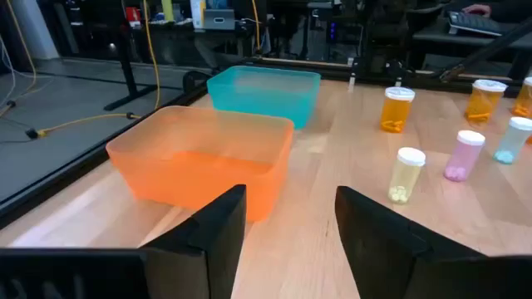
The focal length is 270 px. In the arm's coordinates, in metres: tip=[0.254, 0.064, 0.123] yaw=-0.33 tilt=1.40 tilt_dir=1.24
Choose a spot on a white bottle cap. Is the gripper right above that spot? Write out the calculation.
White bottle cap: at (470, 137)
Going straight down, the gripper lands: below the image
Offset right in the image ≈ 0.227 m
Offset up in the image ≈ 0.195 m
Image right, in the arm's axes = (cos(yaw), sin(yaw)) = (cos(-0.33), sin(-0.33)) = (0.946, -0.324)
Image up, in the arm's axes = (-sin(yaw), cos(yaw)) = (0.324, 0.946)
Move = offset right * image right + offset up * image up = 0.227 * (0.946, -0.324) + 0.195 * (0.324, 0.946) = (0.278, 0.111) m
Goal = tip + move = (0.254, 0.064) + (0.278, 0.111) = (0.532, 0.175) m
Distance to move = sqrt(0.278^2 + 0.111^2) = 0.299 m
Lined up (within 0.02 m)? 0.299 >= 0.02, so no
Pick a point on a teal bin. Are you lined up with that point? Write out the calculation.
Teal bin: at (243, 91)
Going straight down, the gripper lands: below the image
Offset right in the image ≈ -0.052 m
Offset up in the image ≈ 0.350 m
Image right, in the arm's axes = (cos(yaw), sin(yaw)) = (cos(-0.33), sin(-0.33)) = (0.946, -0.324)
Image up, in the arm's axes = (-sin(yaw), cos(yaw)) = (0.324, 0.946)
Move = offset right * image right + offset up * image up = -0.052 * (0.946, -0.324) + 0.350 * (0.324, 0.946) = (0.064, 0.348) m
Goal = tip + move = (0.254, 0.064) + (0.064, 0.348) = (0.318, 0.412) m
Distance to move = sqrt(0.064^2 + 0.348^2) = 0.354 m
Lined up (within 0.02 m)? 0.354 >= 0.02, so no
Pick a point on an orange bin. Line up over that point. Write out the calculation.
Orange bin: at (196, 150)
Going straight down, the gripper lands: below the image
Offset right in the image ≈ -0.111 m
Offset up in the image ≈ 0.248 m
Image right, in the arm's axes = (cos(yaw), sin(yaw)) = (cos(-0.33), sin(-0.33)) = (0.946, -0.324)
Image up, in the arm's axes = (-sin(yaw), cos(yaw)) = (0.324, 0.946)
Move = offset right * image right + offset up * image up = -0.111 * (0.946, -0.324) + 0.248 * (0.324, 0.946) = (-0.025, 0.271) m
Goal = tip + move = (0.254, 0.064) + (-0.025, 0.271) = (0.229, 0.335) m
Distance to move = sqrt((-0.025)^2 + 0.271^2) = 0.272 m
Lined up already (within 0.02 m)? 0.272 >= 0.02, so no
